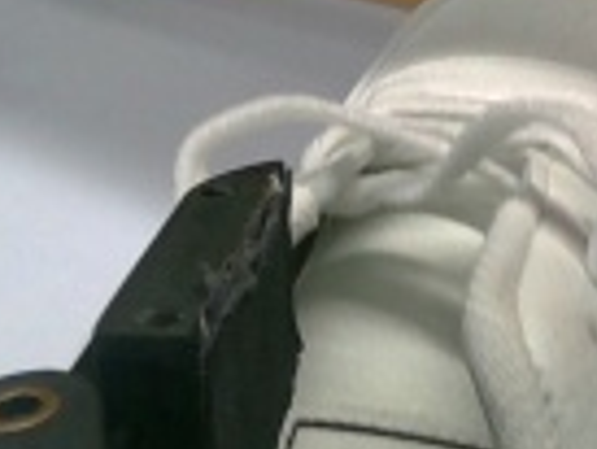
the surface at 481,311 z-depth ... 4.4in
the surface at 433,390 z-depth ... 4.3in
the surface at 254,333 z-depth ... 3.4in
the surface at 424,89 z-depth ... 6.8in
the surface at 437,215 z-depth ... 5.6in
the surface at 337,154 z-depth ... 6.1in
